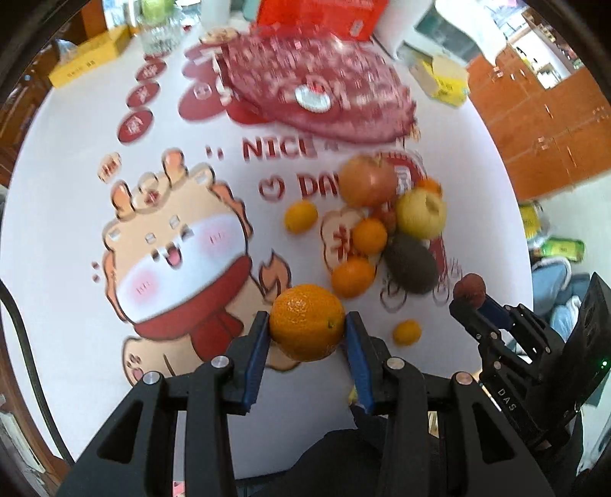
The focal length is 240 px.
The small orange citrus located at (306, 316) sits 10.6 centimeters from the camera.
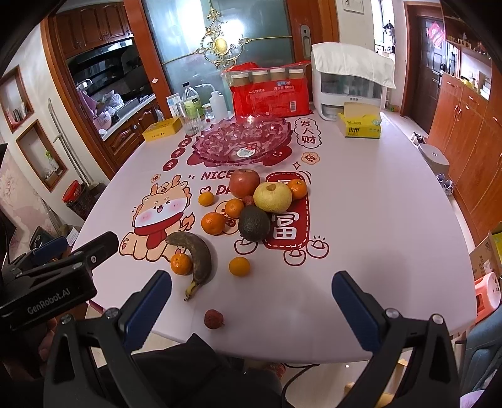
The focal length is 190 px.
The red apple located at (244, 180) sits 39.1 centimeters from the camera.
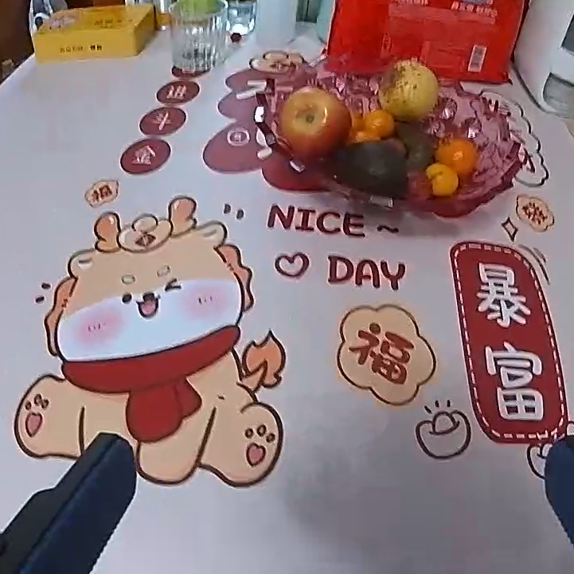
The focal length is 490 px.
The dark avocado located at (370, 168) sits 41.5 centimeters from the camera.
